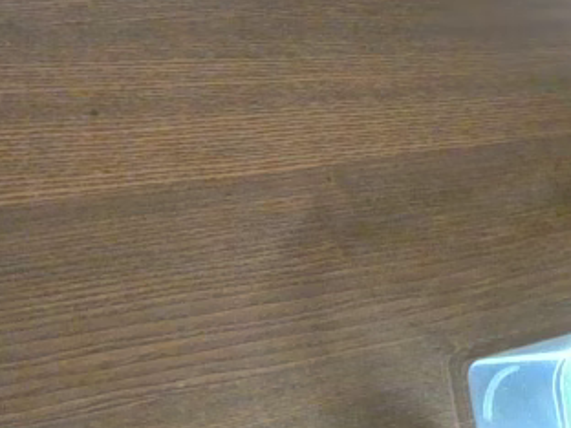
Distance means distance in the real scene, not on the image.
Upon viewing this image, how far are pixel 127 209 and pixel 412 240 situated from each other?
157 mm

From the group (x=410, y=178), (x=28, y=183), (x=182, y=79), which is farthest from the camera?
(x=410, y=178)

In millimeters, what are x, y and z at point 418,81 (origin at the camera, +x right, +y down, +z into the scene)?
(81, -80, 363)

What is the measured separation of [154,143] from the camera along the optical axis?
1.029 feet

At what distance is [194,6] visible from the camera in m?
0.335

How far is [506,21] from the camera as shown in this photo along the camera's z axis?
39.0 centimetres

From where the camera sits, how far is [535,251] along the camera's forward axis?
0.359 m

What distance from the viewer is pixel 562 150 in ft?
1.247

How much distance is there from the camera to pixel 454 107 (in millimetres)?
365

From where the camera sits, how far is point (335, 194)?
33.3 centimetres

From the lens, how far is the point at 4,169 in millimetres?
293

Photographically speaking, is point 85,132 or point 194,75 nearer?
point 85,132

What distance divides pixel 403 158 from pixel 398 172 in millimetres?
10

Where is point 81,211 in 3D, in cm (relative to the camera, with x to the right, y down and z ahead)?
(-9.9, -0.1, 29.7)

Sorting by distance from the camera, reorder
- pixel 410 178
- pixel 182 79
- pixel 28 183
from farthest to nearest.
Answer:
1. pixel 410 178
2. pixel 182 79
3. pixel 28 183

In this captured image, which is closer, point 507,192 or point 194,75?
point 194,75

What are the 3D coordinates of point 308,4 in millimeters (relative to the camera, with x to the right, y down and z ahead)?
(14, -122, 354)

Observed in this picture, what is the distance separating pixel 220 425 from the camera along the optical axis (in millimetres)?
291

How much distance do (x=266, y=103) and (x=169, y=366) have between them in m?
0.150

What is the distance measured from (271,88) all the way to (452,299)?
0.158 meters

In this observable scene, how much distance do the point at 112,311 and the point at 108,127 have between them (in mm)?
93

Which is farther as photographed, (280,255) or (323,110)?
(323,110)
